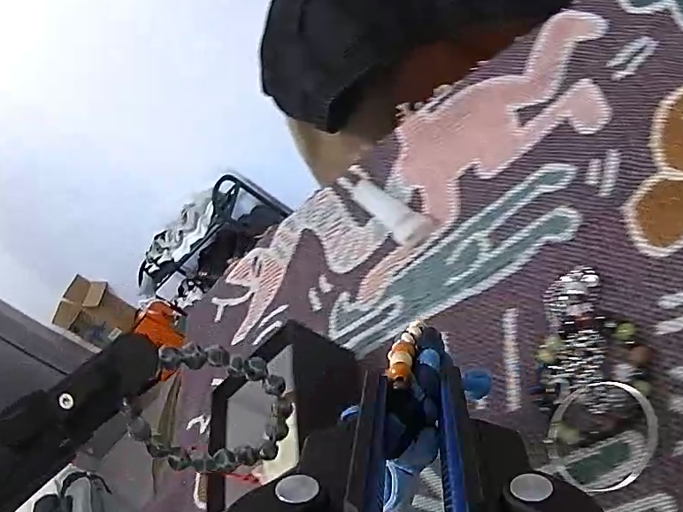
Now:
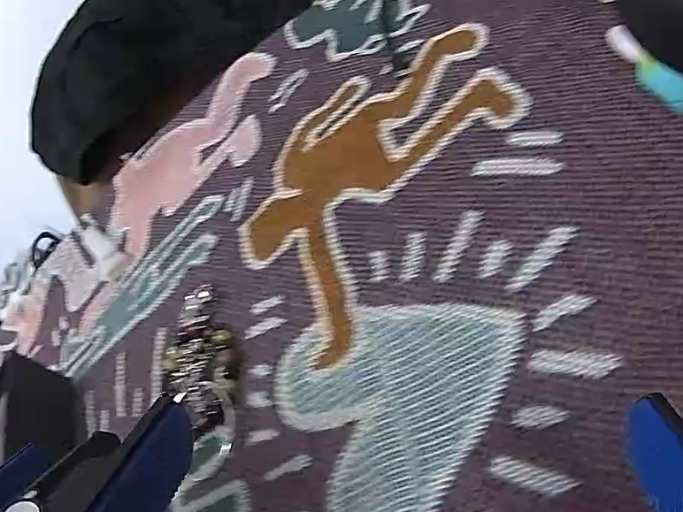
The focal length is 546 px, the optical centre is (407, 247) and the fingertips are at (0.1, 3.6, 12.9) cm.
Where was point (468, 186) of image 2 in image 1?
out of view
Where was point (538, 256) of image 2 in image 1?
out of view
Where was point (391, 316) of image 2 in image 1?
out of view
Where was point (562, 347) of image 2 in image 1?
out of view
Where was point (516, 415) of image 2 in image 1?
out of view
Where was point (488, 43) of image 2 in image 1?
out of view
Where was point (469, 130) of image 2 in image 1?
out of view
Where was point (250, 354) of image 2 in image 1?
[666, 352]
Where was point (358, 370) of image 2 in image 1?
out of view
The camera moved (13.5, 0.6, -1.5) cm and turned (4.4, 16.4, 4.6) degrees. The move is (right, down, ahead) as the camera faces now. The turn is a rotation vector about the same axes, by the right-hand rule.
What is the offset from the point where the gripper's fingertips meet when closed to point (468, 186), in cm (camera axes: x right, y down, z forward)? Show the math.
Same point in image 1: out of view, so can't triangulate
Estimated depth ≈ 23.9 cm
Right of the camera = (x - centre x) · depth / focal length = (468 - 407) · 23.9 / 546 = 2.7 cm
Down from the camera = (y - centre y) · depth / focal length = (186 - 247) · 23.9 / 546 = -2.7 cm
Offset = (right, down, depth) - fingertips = (2.7, -2.7, 23.9) - (0.1, 3.6, 12.9) = (2.6, -6.3, 11.0) cm
Between the fingers? no
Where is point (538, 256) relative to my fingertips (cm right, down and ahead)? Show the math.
Same point in image 1: out of view, so can't triangulate
Estimated depth ≈ 19.9 cm
Right of the camera = (x - centre x) · depth / focal length = (538 - 407) · 19.9 / 546 = 4.8 cm
Down from the camera = (y - centre y) · depth / focal length = (256 - 247) · 19.9 / 546 = 0.3 cm
Offset = (right, down, depth) - fingertips = (4.8, 0.3, 19.9) - (0.1, 3.6, 12.9) = (4.7, -3.3, 7.0) cm
Between the fingers? no
